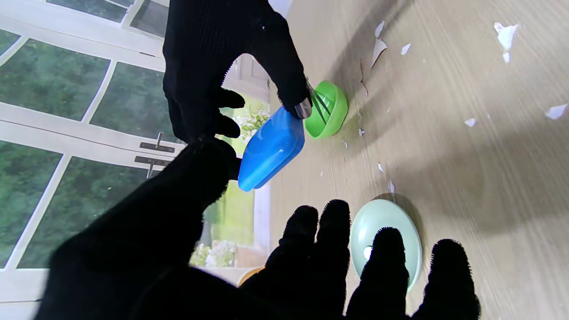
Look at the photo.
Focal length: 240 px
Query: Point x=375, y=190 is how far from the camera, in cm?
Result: About 27.7 cm
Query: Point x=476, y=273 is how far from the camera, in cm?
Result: About 18.0 cm
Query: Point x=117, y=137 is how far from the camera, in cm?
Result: About 60.2 cm
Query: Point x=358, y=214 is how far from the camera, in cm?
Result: About 28.5 cm
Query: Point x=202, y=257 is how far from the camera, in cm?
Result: About 55.5 cm
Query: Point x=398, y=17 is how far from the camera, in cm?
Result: About 29.7 cm
